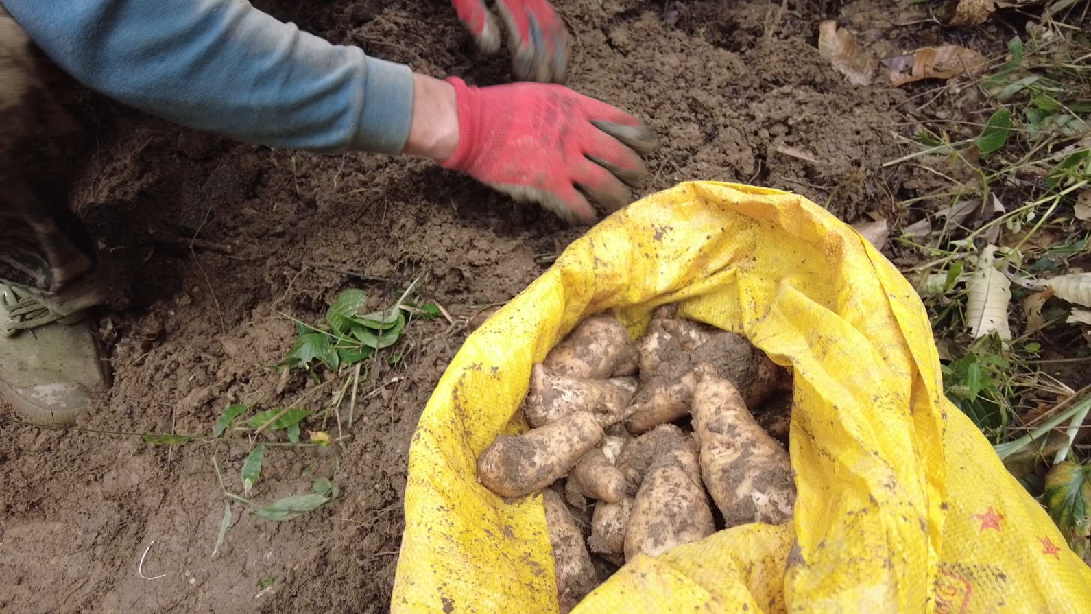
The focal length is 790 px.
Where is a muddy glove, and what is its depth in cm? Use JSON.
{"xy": [549, 146], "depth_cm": 69.3}
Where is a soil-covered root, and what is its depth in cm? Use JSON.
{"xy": [681, 380], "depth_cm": 66.0}
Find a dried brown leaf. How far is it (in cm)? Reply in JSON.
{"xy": [934, 63], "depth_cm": 85.2}
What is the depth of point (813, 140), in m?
0.78
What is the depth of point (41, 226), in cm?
69.3
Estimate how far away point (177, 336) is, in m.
0.78
